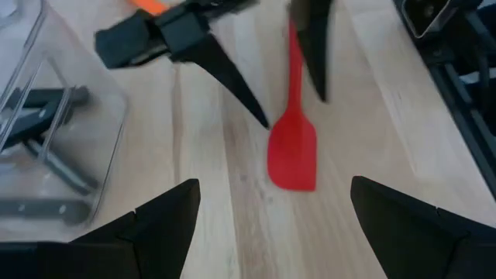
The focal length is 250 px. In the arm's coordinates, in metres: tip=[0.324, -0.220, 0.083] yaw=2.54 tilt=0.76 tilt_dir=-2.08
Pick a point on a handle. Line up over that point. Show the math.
Handle: at (294, 62)
Where the gripper would land: (274, 213)
Offset right in the image ≈ 0.024 m
Offset up in the image ≈ 0.132 m
Image right, in the arm's axes = (cos(yaw), sin(yaw)) = (cos(2.54), sin(2.54)) = (-0.824, 0.566)
Image up, in the arm's axes = (-sin(yaw), cos(yaw)) = (-0.566, -0.824)
Move = offset right × image right + offset up × image up = 0.024 × (-0.824, 0.566) + 0.132 × (-0.566, -0.824) = (-0.094, -0.095) m
New position = tip + move = (0.324, -0.220) + (-0.094, -0.095) = (0.230, -0.315) m
Length of the move = √((-0.094)² + (-0.095)²) = 0.134 m
Lined up already (within 0.02 m)? 0.134 ≥ 0.02, so no
